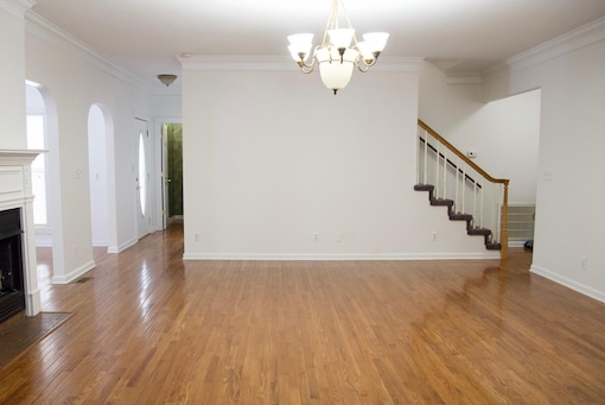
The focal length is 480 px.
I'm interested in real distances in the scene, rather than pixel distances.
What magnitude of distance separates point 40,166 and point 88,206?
7.44 feet

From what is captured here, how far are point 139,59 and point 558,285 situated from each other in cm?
589

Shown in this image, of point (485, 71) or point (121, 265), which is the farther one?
point (485, 71)

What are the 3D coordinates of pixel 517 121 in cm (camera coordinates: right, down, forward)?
(352, -132, 812)

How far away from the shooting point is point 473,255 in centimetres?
691

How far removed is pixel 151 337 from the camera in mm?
3683

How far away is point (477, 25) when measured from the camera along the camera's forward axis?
502cm

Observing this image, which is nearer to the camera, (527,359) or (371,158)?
(527,359)

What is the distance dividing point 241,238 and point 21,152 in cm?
330

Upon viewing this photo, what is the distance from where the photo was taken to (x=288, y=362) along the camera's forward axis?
10.8 ft

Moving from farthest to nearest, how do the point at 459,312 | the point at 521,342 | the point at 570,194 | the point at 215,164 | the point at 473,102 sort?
the point at 473,102, the point at 215,164, the point at 570,194, the point at 459,312, the point at 521,342

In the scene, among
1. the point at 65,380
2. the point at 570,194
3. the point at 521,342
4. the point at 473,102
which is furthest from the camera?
the point at 473,102

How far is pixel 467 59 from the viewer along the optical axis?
6762mm

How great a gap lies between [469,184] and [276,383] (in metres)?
5.64

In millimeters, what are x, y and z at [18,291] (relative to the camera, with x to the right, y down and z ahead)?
(-2489, 779, 4053)

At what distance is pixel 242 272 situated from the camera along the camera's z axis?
19.5 feet

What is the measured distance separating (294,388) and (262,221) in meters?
3.91

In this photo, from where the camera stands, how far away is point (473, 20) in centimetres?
484

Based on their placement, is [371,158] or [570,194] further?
[371,158]

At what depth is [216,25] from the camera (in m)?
4.87

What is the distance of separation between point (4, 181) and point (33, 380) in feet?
5.58

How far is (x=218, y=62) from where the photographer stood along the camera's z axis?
643 cm

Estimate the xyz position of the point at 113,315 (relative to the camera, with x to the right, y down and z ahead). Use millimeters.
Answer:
(-1709, 1017, 4215)
